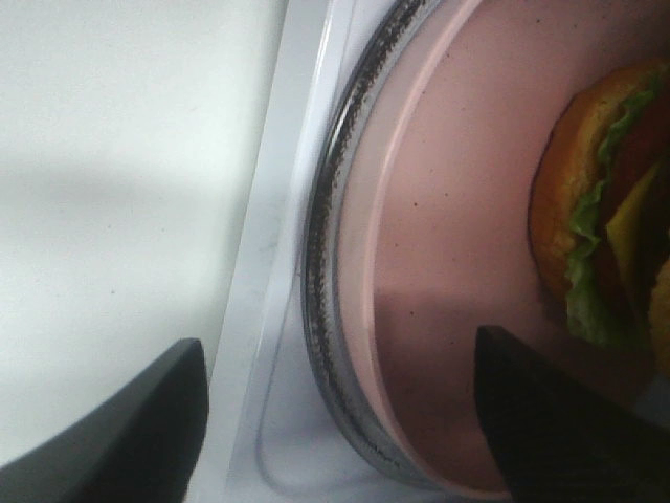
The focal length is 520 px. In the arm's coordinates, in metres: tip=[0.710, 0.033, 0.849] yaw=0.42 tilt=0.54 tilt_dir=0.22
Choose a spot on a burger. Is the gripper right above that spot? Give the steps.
Burger: pixel (602, 199)
Spot straight below the gripper: (254, 277)
Gap right in the picture ≈ 0.101 m
Gap up in the picture ≈ 0.018 m
Picture right, in the arm's axes = (cos(yaw), sin(yaw)) = (cos(0.42), sin(0.42)) = (0.913, 0.408)
Picture up, in the arm's axes = (-sin(yaw), cos(yaw)) = (-0.408, 0.913)
Move = gap right × picture right + gap up × picture up = 0.101 × (0.913, 0.408) + 0.018 × (-0.408, 0.913) = (0.085, 0.058) m
New position = tip + move = (0.710, 0.033) + (0.085, 0.058) = (0.795, 0.091) m
Length of the move = √(0.085² + 0.058²) = 0.103 m
Lined up (within 0.02 m)? 0.103 ≥ 0.02, so no
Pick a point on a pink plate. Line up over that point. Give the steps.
Pink plate: pixel (449, 210)
Spot straight below the gripper: (254, 277)
Gap right in the picture ≈ 0.067 m
Gap up in the picture ≈ 0.011 m
Picture right, in the arm's axes = (cos(yaw), sin(yaw)) = (cos(0.42), sin(0.42)) = (0.913, 0.408)
Picture up, in the arm's axes = (-sin(yaw), cos(yaw)) = (-0.408, 0.913)
Move = gap right × picture right + gap up × picture up = 0.067 × (0.913, 0.408) + 0.011 × (-0.408, 0.913) = (0.057, 0.037) m
New position = tip + move = (0.710, 0.033) + (0.057, 0.037) = (0.767, 0.070) m
Length of the move = √(0.057² + 0.037²) = 0.068 m
Lined up before moving (within 0.02 m)? 0.068 ≥ 0.02, so no
